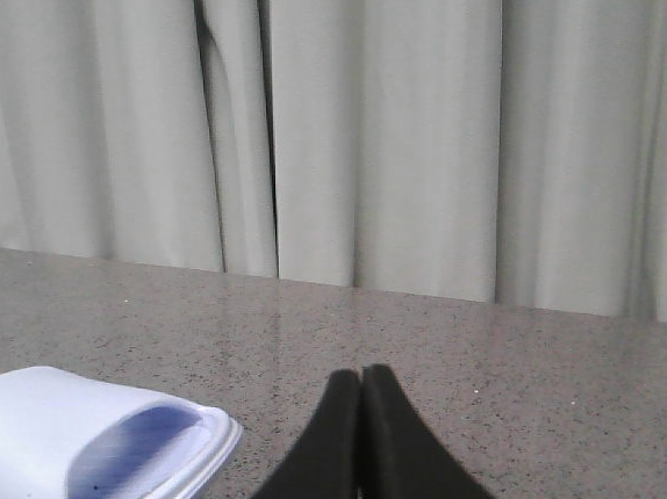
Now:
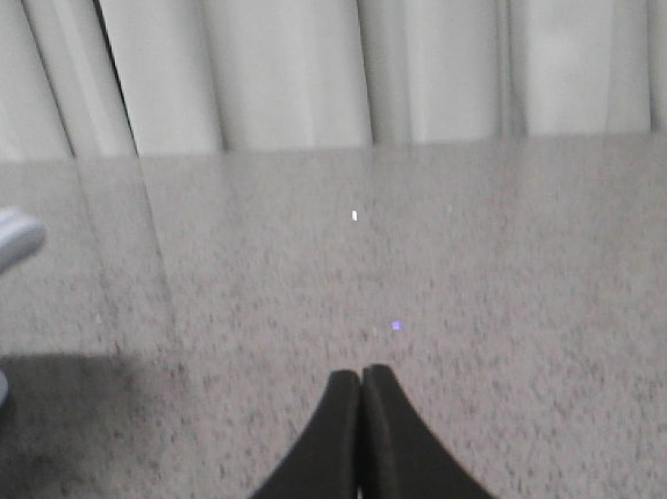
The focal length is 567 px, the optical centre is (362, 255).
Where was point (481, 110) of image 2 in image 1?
[608, 289]
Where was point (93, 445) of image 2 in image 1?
out of view
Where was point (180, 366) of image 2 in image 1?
out of view
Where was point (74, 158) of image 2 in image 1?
[224, 272]
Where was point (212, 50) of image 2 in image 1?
[360, 199]
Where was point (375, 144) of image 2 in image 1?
[497, 302]
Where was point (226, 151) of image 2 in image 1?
[355, 286]
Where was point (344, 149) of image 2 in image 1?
[466, 304]
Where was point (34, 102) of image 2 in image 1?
[203, 222]
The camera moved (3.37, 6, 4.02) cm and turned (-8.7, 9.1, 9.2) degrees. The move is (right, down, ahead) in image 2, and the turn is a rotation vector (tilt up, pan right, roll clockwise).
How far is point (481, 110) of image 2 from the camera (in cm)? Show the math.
In image 1: (608, 289)
Lens distortion: small
With the camera's turn undone = (608, 289) rotated by (8.7, -9.1, -9.2) degrees = (504, 172)
Parallax in y = 172 − 110 = 62 px
Pixels from centre = 172 − 255 = -83 px
Depth = (focal length × move down − pixels from centre × move ahead) / parallax = (567 × 6 − (-83) × 4.02) / 62 = (3402 − (-333.66)) / 62 = 3735.66 / 62 = 60.3 cm
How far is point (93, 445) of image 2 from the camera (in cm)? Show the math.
In image 1: out of view, so can't triangulate
Depth ≈ 22.8 cm
